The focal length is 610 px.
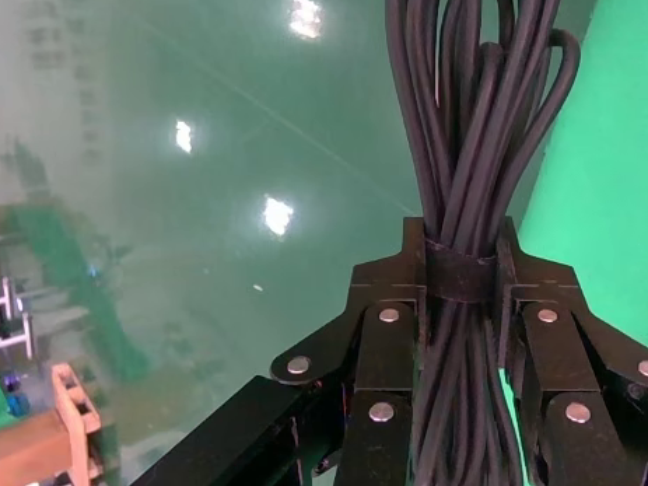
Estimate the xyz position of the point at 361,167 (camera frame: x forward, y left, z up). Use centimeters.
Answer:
(54.2, -3.5, 6.7)

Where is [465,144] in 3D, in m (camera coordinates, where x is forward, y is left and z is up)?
(0.142, -0.034, 0.023)

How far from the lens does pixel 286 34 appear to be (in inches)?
22.90

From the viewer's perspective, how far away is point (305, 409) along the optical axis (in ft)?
0.34

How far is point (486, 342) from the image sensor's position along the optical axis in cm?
15.2

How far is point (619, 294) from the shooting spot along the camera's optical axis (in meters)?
0.37

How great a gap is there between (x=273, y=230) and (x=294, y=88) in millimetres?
166

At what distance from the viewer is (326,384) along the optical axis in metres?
0.11

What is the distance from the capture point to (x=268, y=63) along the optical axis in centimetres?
61.6

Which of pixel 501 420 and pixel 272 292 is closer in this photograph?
pixel 501 420

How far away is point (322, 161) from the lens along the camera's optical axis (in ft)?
1.93

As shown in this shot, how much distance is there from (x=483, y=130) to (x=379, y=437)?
0.08m

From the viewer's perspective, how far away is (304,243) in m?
0.65

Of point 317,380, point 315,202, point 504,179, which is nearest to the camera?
point 317,380

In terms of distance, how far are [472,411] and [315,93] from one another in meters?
0.46

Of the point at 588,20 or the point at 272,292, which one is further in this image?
the point at 272,292

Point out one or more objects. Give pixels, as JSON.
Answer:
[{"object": "data cable", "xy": [466, 67]}]

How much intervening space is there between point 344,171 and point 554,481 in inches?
19.29
